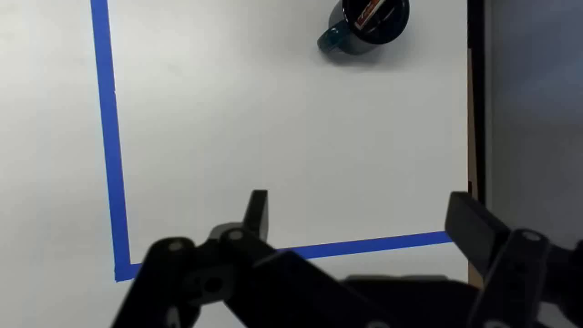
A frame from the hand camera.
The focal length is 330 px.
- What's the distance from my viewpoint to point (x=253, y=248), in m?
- 0.108 metres
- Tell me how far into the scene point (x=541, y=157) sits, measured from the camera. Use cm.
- 124.5 centimetres
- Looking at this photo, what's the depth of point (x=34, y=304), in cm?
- 52.6 centimetres
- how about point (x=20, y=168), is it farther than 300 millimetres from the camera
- yes
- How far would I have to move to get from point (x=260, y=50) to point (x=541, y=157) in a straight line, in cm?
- 121.0 centimetres
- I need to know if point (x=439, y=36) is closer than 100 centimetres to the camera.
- yes
